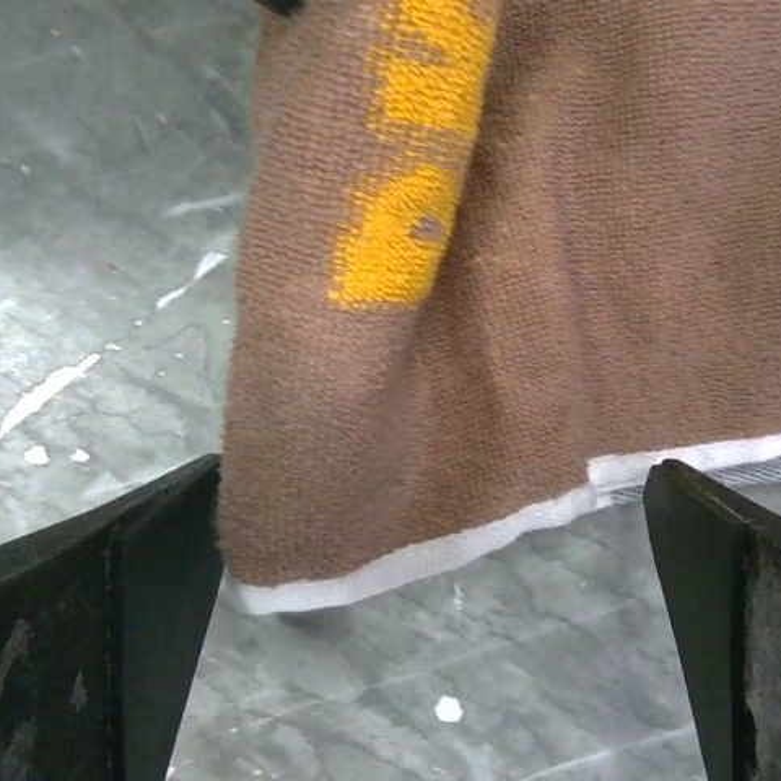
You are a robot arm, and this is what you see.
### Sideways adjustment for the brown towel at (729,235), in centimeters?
6.1 cm to the right to line up with the brown towel at (729,235).

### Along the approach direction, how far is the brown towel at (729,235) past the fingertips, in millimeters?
38 mm from the fingertips.

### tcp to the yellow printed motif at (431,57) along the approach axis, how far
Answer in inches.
Around 0.7 in forward.

